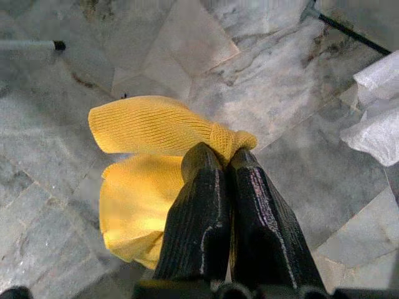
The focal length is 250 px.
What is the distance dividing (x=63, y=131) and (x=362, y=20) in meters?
1.124

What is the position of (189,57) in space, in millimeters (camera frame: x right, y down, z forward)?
(-31, -296, 828)

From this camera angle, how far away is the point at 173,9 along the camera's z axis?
2.889ft

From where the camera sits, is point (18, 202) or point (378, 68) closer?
point (378, 68)

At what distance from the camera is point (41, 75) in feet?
2.504

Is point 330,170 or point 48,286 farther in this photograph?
point 330,170

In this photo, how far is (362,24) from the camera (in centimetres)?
95.1

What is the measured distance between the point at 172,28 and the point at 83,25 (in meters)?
0.295

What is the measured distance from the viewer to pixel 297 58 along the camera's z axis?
86.9cm

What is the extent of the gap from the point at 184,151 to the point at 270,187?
4.2 cm

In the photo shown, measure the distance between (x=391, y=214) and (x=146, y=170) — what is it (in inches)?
35.20

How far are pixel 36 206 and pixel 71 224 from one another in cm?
10.3

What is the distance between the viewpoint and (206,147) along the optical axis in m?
0.091

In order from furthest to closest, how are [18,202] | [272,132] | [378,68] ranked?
1. [272,132]
2. [18,202]
3. [378,68]

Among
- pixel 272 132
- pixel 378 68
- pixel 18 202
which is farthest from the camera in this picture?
pixel 272 132

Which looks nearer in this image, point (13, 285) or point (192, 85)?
point (13, 285)

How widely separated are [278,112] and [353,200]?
0.351m

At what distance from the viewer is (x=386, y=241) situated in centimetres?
73.9

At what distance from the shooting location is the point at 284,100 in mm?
815

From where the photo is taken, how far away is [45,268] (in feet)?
1.997

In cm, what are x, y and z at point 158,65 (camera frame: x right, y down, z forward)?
(-13.2, -26.3, 80.9)

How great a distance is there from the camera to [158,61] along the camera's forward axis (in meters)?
0.815

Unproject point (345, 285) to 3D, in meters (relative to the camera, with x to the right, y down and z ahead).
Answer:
(0.408, 0.384, 0.701)
